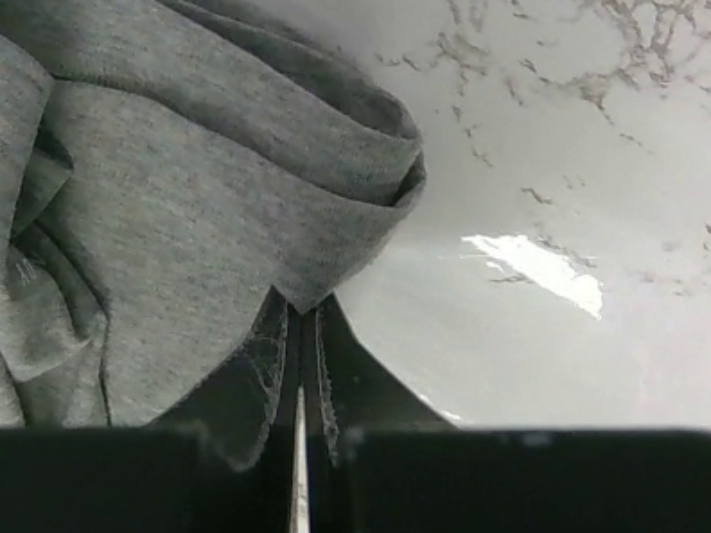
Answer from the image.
<question>How much farther off is the point at (528, 31) than the point at (153, 517), in millimeters?</question>
<answer>About 98 mm.</answer>
<question>How far does the camera sit from the point at (268, 124), in millimeters?</question>
<answer>138 mm from the camera.</answer>
<question>What's the depth of the point at (692, 137) in this frame, in millimeters?</question>
<answer>Roughly 134 mm from the viewpoint.</answer>
<question>how far apart the point at (153, 517) and the point at (528, 31)
Measure in millimeters.</question>
<answer>Somewhere around 120 mm.</answer>
